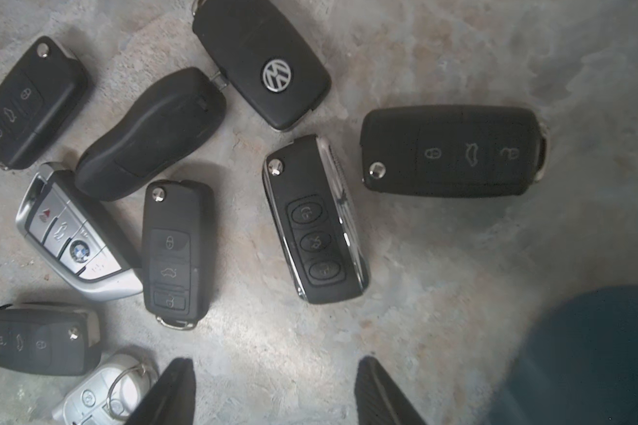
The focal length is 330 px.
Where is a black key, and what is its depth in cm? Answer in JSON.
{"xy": [261, 55], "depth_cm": 14.2}
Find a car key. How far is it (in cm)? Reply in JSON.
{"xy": [436, 150], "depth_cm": 12.9}
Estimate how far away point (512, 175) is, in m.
0.125
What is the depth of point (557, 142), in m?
0.137
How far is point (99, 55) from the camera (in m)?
0.178
